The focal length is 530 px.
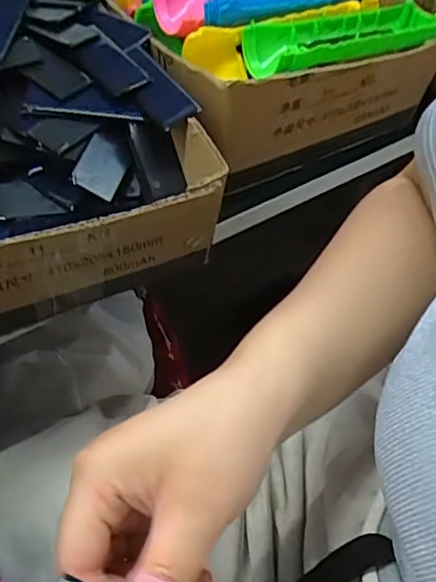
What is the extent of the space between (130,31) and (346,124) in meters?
0.182

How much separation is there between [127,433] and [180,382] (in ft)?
1.493

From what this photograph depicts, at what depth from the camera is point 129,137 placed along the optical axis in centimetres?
39.6

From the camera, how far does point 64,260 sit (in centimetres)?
31.5

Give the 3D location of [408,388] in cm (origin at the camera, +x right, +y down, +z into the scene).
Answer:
(7.5, 4.0, 21.6)

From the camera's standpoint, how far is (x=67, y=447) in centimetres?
40.3

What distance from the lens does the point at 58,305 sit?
345mm

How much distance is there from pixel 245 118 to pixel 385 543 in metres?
0.291

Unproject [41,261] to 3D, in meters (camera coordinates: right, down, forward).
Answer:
(-0.101, -0.016, 0.306)

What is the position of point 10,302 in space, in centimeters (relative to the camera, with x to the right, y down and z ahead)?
(-12.7, 0.8, 31.9)

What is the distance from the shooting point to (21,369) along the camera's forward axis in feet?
1.636

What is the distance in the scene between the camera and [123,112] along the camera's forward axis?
1.293 ft

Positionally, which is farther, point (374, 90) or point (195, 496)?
point (374, 90)

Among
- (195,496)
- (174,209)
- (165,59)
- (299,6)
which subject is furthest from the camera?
(299,6)

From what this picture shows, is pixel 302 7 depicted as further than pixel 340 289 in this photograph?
Yes

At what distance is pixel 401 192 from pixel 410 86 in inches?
7.03

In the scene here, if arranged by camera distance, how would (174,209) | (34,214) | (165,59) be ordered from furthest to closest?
(165,59)
(34,214)
(174,209)

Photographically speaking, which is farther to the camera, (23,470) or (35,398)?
(35,398)

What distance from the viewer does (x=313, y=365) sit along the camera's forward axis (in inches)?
9.43

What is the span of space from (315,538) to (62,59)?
0.391 metres

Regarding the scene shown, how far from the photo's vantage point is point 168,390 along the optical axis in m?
0.641

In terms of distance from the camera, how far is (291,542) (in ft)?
1.231

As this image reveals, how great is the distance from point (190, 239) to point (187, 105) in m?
0.088
